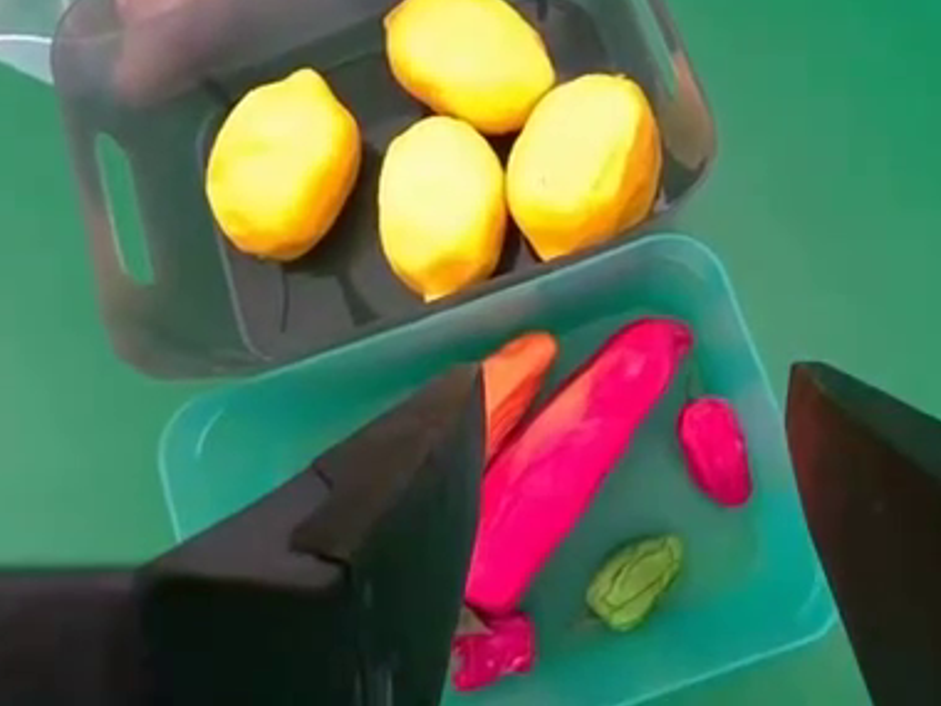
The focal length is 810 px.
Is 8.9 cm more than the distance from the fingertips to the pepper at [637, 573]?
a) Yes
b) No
b) No
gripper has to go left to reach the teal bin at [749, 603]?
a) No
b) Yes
a) No
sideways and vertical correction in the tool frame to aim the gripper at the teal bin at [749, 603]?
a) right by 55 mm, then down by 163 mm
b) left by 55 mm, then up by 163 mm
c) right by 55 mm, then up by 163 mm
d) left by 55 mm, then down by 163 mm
a) right by 55 mm, then down by 163 mm
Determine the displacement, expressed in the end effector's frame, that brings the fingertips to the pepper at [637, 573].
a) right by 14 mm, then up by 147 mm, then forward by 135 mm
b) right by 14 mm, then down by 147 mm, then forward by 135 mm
b) right by 14 mm, then down by 147 mm, then forward by 135 mm
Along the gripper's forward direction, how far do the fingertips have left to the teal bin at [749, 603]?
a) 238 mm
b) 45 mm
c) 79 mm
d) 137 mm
d) 137 mm
